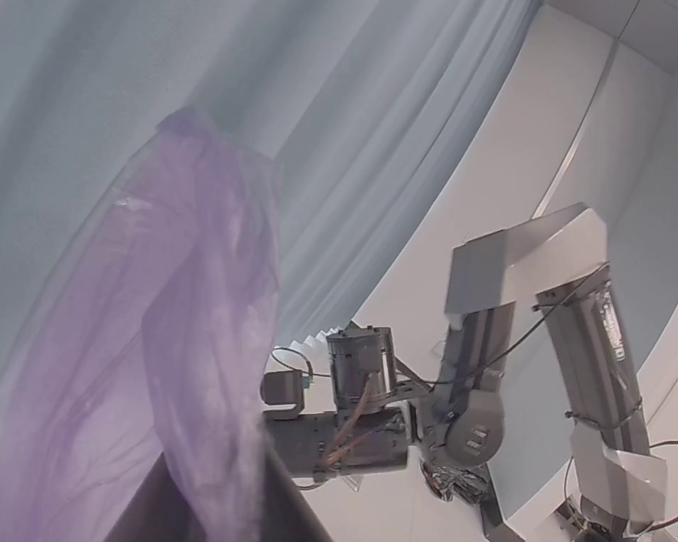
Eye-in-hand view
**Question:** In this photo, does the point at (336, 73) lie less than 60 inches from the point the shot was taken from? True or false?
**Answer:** true

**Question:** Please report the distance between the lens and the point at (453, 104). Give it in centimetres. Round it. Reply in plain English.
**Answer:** The point at (453, 104) has a depth from the camera of 132 centimetres.

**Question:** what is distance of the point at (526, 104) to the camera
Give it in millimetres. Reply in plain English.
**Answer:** In camera coordinates, the point at (526, 104) has a depth of 2167 millimetres.

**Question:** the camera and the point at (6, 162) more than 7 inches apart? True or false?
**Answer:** true

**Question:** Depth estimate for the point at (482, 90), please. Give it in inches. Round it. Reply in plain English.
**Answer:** Seen from the camera, the point at (482, 90) lies at a depth of 67 inches.

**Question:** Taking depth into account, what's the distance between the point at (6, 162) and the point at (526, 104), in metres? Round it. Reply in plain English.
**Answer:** The distance separating the point at (6, 162) and the point at (526, 104) is roughly 2.61 metres.

